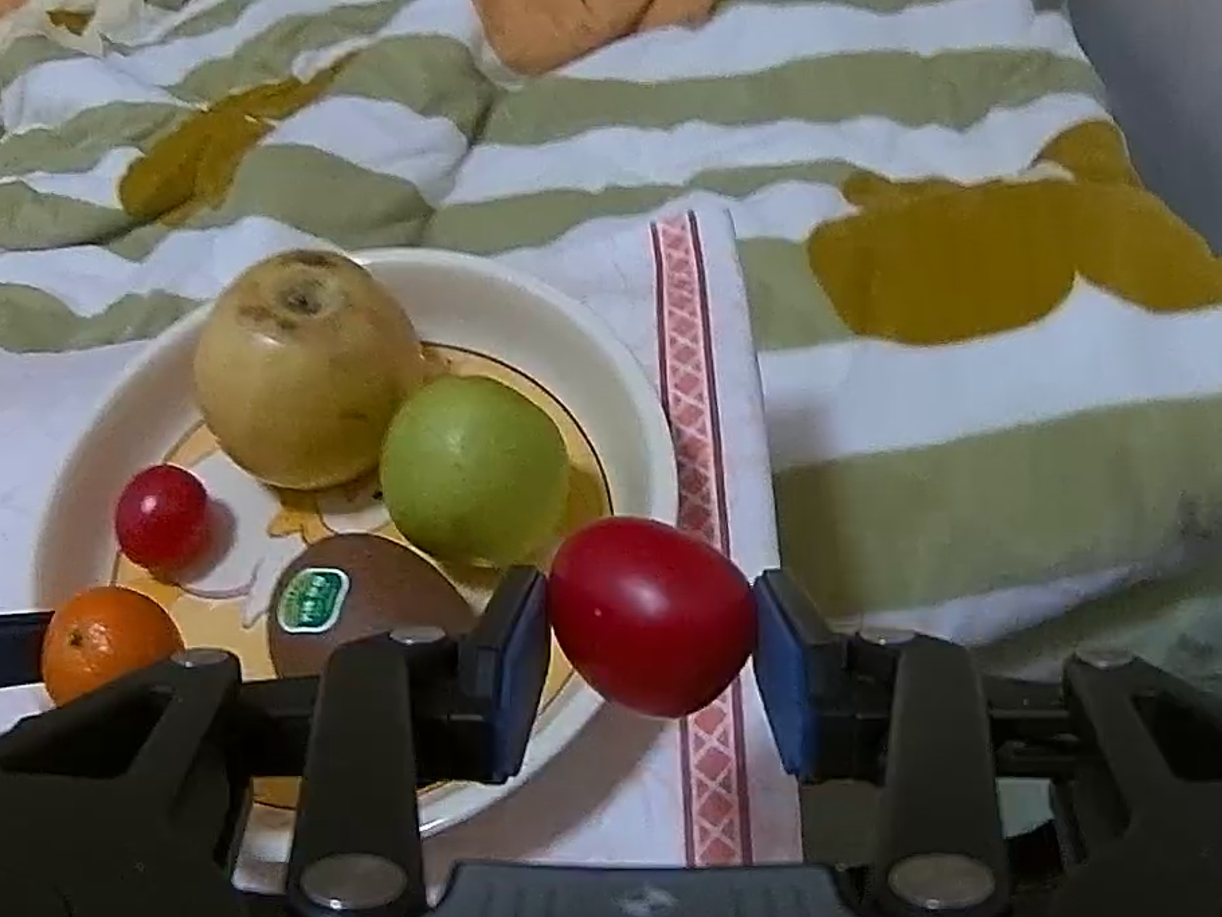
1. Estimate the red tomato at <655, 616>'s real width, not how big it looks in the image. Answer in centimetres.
I'd estimate 3.0 centimetres.
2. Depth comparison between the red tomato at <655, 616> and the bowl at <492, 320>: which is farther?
The more distant is the bowl.
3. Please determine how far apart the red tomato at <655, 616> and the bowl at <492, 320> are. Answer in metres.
Just about 0.206 metres.
